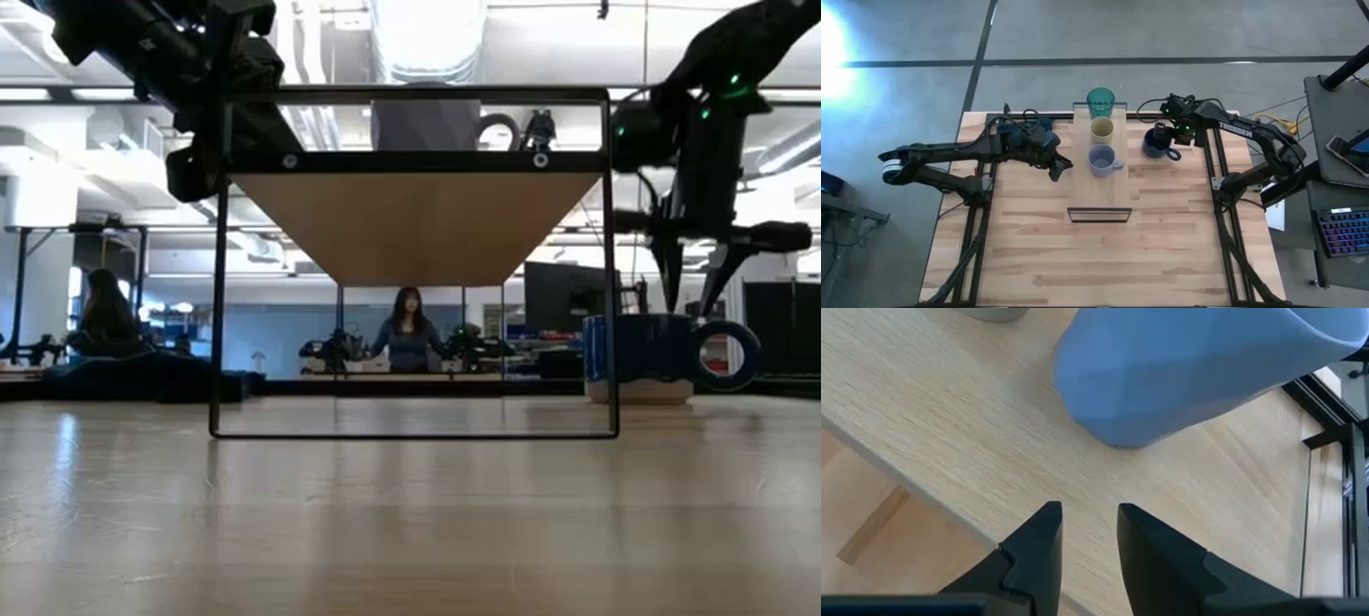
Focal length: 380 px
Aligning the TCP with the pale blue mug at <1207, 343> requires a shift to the right.
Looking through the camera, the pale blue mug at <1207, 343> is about 112 mm away.
